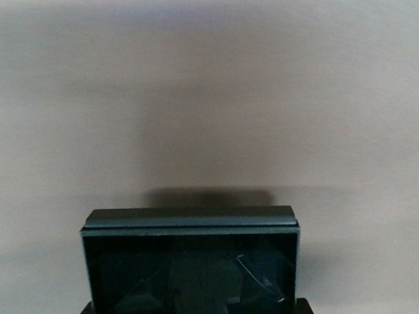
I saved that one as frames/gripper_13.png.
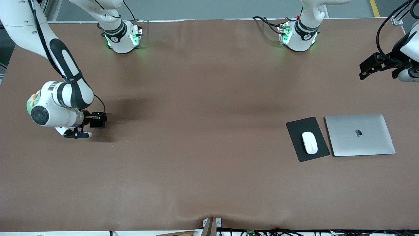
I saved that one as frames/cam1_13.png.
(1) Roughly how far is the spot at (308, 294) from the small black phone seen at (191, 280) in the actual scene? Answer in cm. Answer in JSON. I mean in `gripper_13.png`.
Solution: {"estimate_cm": 6.4}
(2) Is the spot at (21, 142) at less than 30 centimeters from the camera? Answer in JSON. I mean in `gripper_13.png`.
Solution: {"estimate": true}
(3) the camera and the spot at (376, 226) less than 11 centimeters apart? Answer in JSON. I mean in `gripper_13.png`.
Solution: {"estimate": false}
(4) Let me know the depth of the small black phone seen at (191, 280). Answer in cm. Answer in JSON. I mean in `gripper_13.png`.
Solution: {"estimate_cm": 12.8}
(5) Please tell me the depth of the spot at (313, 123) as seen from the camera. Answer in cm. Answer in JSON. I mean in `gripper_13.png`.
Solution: {"estimate_cm": 13.4}
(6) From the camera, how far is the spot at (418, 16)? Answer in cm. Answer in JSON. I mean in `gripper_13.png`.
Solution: {"estimate_cm": 11.9}
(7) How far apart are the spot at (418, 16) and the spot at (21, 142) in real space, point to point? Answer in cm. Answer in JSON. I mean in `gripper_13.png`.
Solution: {"estimate_cm": 14.7}
